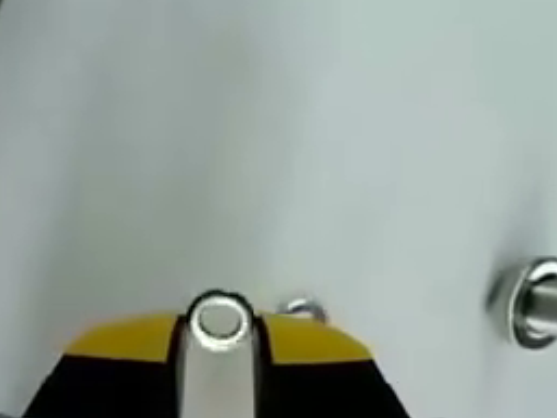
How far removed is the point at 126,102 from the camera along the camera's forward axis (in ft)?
0.490

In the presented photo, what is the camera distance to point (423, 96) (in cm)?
16.5

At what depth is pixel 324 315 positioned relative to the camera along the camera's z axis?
0.517 feet

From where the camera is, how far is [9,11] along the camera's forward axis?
0.143 meters

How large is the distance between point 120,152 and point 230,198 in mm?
41

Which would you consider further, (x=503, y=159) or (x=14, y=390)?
(x=503, y=159)

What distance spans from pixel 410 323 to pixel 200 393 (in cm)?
7.8

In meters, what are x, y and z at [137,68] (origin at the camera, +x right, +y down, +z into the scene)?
(-0.049, -0.049, 0.150)

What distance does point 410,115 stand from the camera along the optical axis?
0.539 ft

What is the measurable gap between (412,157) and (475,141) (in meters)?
0.029

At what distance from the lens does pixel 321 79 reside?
159mm

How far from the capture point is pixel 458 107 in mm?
167

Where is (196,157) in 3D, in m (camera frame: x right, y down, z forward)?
(-0.028, -0.017, 0.152)

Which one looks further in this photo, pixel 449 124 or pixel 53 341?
pixel 449 124

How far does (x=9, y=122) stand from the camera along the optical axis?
0.143 metres

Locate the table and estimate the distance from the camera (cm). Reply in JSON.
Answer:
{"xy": [204, 83], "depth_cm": 15.3}

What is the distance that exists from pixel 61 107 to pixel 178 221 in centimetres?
5.8

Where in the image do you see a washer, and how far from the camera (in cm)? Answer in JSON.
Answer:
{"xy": [217, 321], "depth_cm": 13.5}

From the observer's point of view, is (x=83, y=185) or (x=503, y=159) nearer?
(x=83, y=185)
